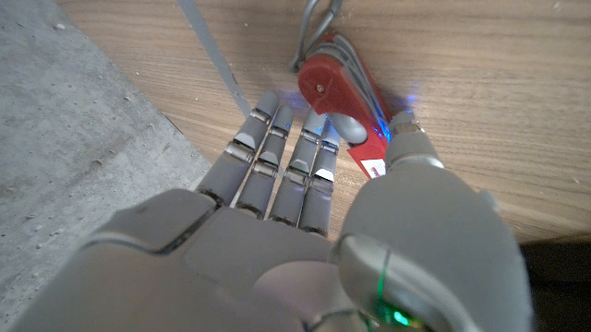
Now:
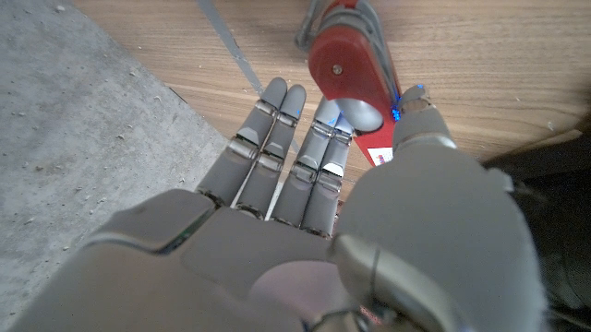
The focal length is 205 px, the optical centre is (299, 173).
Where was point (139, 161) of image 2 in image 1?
[115, 191]
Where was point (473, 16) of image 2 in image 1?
[528, 73]
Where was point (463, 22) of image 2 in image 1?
[512, 80]
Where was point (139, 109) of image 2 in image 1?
[127, 134]
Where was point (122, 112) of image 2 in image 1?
[106, 136]
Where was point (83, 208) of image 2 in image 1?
[29, 241]
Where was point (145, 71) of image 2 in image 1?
[142, 97]
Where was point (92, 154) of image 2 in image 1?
[58, 178]
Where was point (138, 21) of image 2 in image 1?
[135, 47]
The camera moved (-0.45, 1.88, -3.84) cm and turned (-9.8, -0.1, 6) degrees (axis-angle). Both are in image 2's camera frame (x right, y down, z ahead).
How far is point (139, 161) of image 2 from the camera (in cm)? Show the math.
In image 1: (115, 191)
Lens distortion: small
Without the rotation = (115, 191) rotated by (9.8, 0.1, -6) degrees = (118, 175)
Shift in x = 118 - 139 = -21 px
Pixels from centre = 118 - 299 = -181 px
Depth = (focal length × move right - pixels from centre × move ahead) / shift = (205 × (-0.45) - (-181) × (-3.84)) / (-21) = (-92.25 - 695.04) / (-21) = -787.29 / (-21) = 37.5 cm
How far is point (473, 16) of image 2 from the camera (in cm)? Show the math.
In image 1: (528, 73)
Lens distortion: small, but non-square pixels can throw off triangulation
Depth by eye ≈ 12.3 cm
